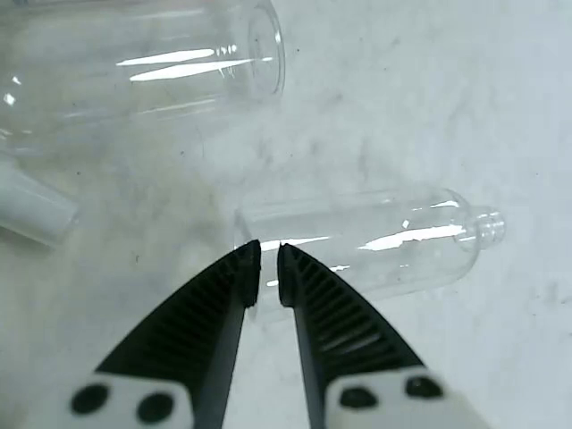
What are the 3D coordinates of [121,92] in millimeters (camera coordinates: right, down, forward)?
(-75, -53, 175)

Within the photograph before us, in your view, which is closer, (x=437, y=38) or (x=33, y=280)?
(x=33, y=280)

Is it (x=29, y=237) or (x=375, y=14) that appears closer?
(x=29, y=237)

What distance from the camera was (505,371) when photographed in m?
0.236

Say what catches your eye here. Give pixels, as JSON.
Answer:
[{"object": "uncapped clear bottle", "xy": [375, 234]}]

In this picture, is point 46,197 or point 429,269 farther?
point 429,269

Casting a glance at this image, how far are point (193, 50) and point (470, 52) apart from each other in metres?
0.159

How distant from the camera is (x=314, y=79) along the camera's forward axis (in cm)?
20.6

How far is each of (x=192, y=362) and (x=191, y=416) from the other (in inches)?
0.62

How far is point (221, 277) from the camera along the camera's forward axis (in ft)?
0.394

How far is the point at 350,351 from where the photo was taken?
91 mm

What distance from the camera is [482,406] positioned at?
9.05 inches

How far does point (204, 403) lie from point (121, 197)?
0.396 feet

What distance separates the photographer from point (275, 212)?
197mm

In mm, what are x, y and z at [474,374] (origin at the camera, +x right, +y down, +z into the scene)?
(101, 90, 229)

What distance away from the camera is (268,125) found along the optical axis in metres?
0.198

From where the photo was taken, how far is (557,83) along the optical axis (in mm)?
258

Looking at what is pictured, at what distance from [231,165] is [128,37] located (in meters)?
0.070
